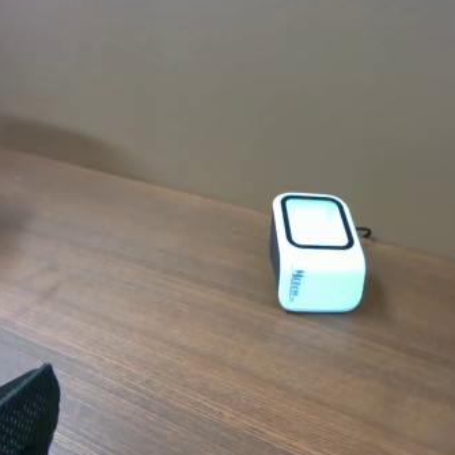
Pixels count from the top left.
tool tip to the white box-shaped barcode scanner, distance please
I need it in inches. Format: JSON
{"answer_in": 14.0}

